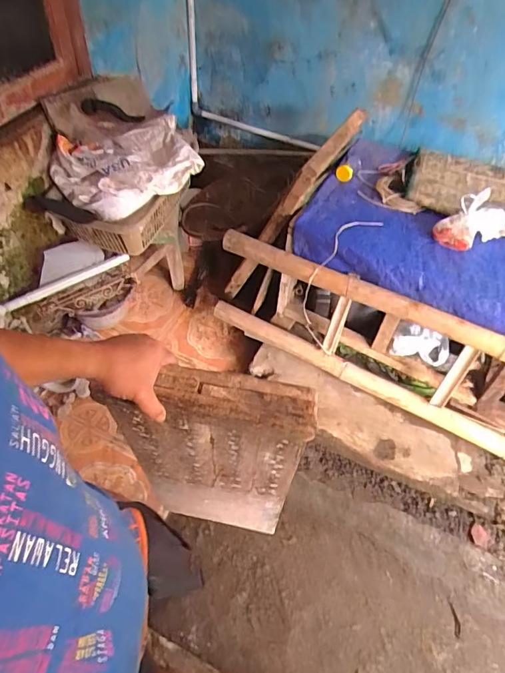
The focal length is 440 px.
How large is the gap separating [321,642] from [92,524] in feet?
3.812

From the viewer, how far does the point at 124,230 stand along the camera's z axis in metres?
1.437

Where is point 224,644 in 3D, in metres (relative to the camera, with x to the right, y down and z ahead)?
(-0.076, 0.847, 1.215)

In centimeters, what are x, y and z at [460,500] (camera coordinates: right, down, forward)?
(66.0, 52.2, 140.3)

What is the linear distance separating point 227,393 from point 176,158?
1050 millimetres

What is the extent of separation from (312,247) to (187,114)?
3.608 feet

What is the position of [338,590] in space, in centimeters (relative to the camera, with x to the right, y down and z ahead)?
(25.5, 75.8, 131.5)

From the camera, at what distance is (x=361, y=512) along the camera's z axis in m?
1.436

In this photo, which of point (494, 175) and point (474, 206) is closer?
point (474, 206)

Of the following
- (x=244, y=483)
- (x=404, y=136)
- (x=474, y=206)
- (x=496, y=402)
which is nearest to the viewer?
(x=244, y=483)

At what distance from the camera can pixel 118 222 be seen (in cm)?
142.4

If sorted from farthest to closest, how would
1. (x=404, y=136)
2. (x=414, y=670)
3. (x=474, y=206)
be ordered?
1. (x=404, y=136)
2. (x=474, y=206)
3. (x=414, y=670)

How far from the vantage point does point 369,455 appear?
1.454 m

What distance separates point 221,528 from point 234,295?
0.914 metres

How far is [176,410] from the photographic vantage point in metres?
0.562

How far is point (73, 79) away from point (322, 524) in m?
1.674

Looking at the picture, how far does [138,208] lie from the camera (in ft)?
4.564

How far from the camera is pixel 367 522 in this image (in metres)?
1.430

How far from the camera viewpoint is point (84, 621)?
336 mm

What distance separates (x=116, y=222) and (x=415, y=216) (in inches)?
38.59

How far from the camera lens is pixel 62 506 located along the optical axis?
314mm

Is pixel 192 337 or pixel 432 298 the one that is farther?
pixel 192 337
